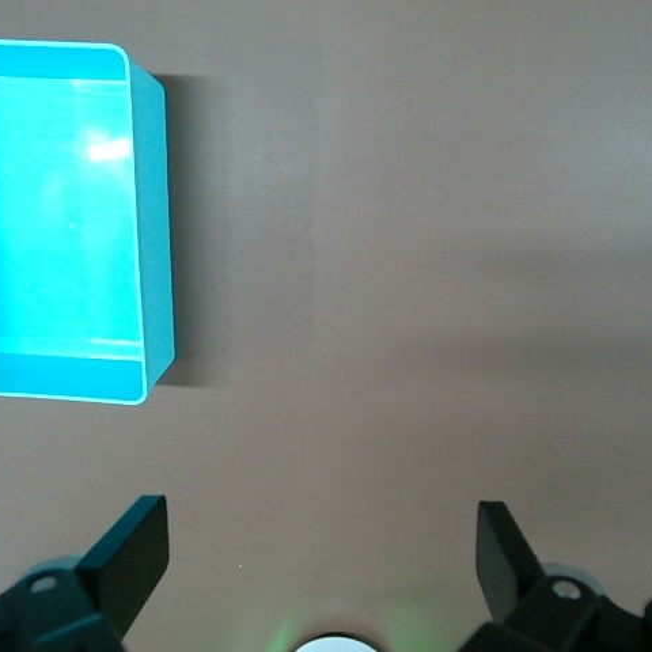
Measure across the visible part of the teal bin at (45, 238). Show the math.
True size ≈ 32.6 cm
Edge pixels: (45, 42), (45, 397)
Size in pixels = 397 − 42 = 355 px
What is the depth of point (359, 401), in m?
0.61
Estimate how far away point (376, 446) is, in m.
0.62
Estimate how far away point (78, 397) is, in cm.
52.0
